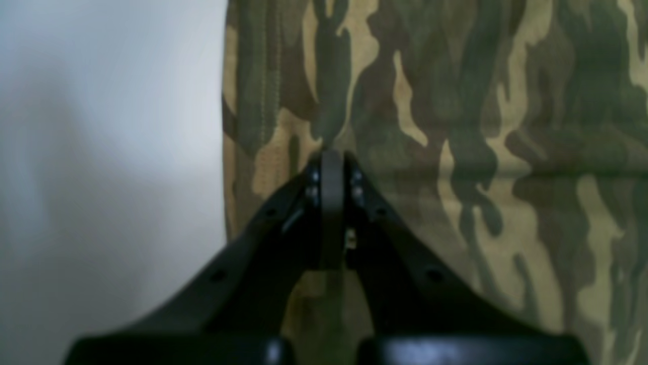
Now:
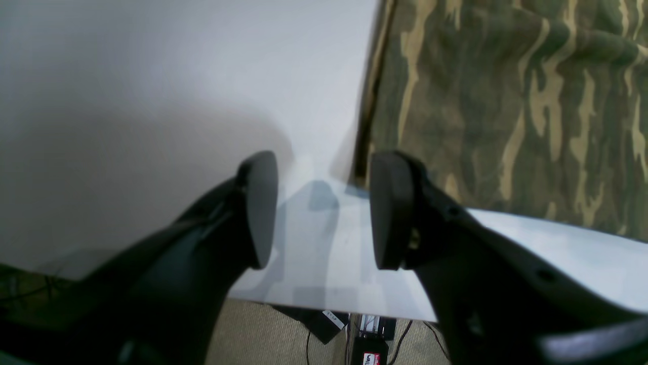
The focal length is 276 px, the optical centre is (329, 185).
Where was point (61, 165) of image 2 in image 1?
out of view
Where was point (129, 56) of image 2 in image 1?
out of view
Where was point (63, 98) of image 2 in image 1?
out of view
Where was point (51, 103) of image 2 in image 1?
out of view
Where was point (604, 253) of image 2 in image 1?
out of view
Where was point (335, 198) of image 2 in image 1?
out of view
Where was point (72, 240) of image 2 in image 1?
out of view
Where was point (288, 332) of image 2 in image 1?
out of view
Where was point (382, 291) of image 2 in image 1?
out of view
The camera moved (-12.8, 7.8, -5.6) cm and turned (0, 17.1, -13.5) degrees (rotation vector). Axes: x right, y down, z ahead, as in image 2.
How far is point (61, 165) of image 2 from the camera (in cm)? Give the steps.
In image 1: out of view, so can't triangulate
Estimated depth ~ 12.4 cm
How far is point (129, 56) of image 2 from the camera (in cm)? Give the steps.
In image 1: out of view, so can't triangulate
Estimated depth ~ 12.8 cm
